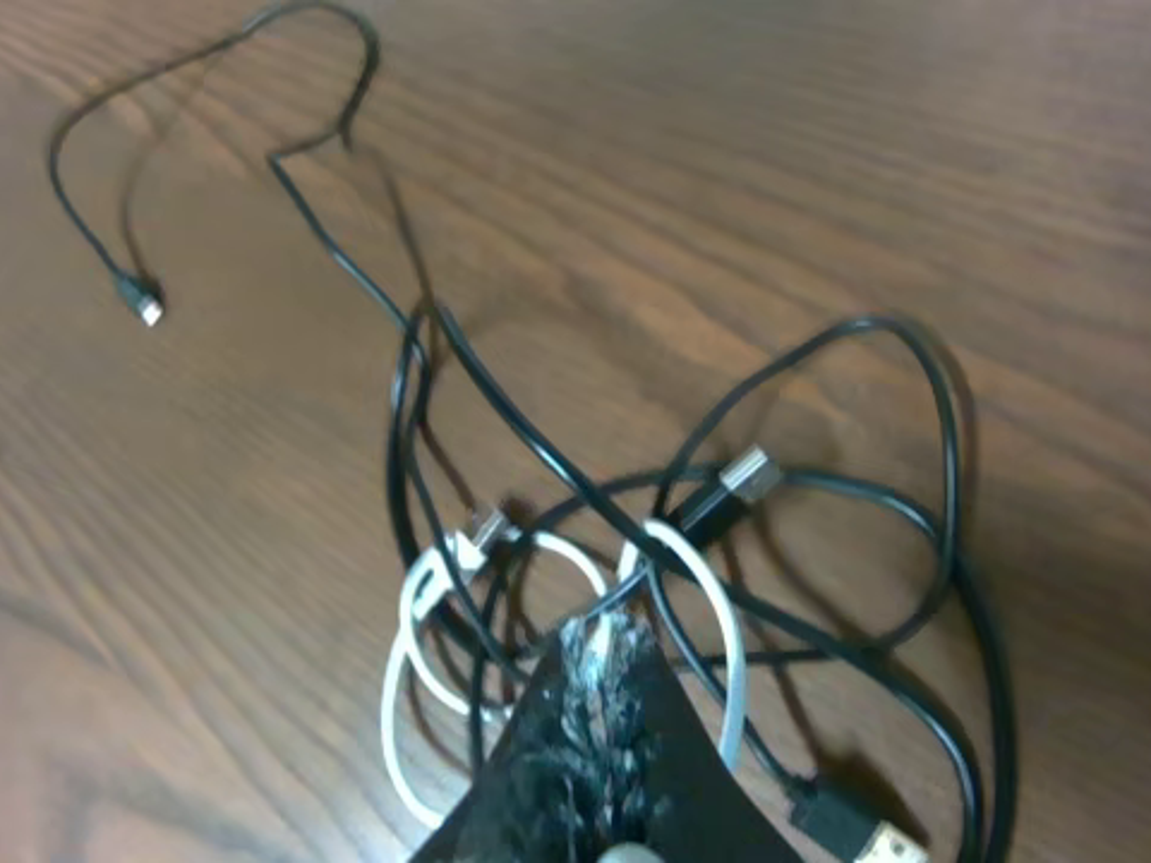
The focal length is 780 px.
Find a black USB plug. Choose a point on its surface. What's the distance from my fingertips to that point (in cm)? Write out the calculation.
Where the fingertips would meet: pixel (578, 713), depth ≈ 9.5 cm
Black USB plug: pixel (722, 499), depth ≈ 21.2 cm
Ahead = object depth - fingertip depth = 21.2 - 9.5 = 11.7 cm
Right of the fingertips ≈ 3.9 cm
Down from the fingertips ≈ -1.5 cm
Distance = √(ahead² + right² + down²) = √(11.7² + 3.9² + (-1.5)²) = 12.4 cm
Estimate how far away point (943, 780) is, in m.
0.18
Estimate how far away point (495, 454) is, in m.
0.25
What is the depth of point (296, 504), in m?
0.26
